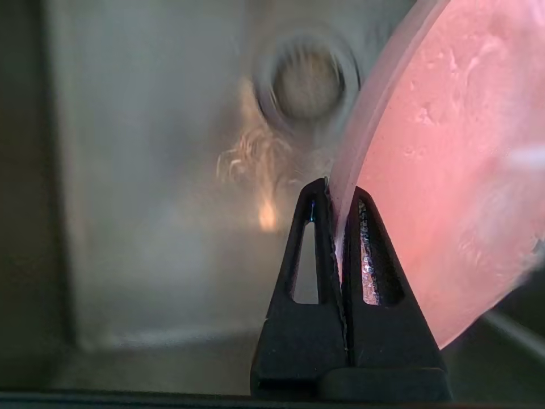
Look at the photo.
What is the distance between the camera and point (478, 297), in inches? 8 in or so.
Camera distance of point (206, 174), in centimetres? About 36 cm from the camera.
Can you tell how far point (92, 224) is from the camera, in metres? Maybe 0.34 m.
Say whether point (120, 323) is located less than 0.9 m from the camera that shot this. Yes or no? yes
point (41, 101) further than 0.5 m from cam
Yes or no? no
